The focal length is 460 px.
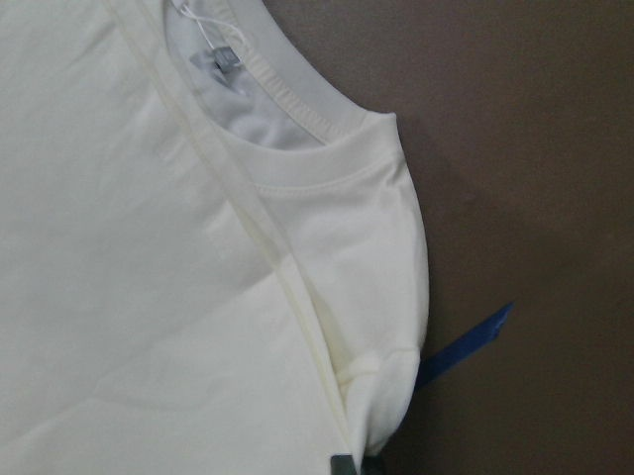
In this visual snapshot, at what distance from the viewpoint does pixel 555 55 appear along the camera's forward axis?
24.1cm

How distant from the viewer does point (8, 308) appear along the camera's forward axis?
0.859ft

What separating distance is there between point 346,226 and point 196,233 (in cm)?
8.3

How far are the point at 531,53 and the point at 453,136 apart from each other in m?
0.060

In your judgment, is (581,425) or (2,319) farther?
(2,319)

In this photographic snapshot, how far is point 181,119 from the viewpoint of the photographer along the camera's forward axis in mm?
257

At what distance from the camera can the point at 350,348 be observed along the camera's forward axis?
200mm

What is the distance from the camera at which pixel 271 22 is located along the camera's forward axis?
0.828 ft

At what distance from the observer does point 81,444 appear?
0.250 metres

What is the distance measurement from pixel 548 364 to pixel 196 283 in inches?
7.42

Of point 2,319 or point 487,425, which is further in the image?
point 2,319

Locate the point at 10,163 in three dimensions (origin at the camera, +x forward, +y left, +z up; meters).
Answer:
(0.268, 0.181, 0.042)

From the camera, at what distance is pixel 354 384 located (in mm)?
180

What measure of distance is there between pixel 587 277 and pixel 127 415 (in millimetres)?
253

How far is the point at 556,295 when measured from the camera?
232 millimetres

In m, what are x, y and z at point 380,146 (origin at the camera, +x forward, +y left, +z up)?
(0.242, -0.033, 0.047)

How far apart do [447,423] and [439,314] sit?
2.17 inches

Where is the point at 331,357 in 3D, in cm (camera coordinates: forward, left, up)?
(20.3, -0.6, -5.4)

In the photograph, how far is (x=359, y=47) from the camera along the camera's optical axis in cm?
25.1

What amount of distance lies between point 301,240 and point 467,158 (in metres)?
0.098

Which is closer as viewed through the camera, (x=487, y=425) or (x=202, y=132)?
(x=487, y=425)
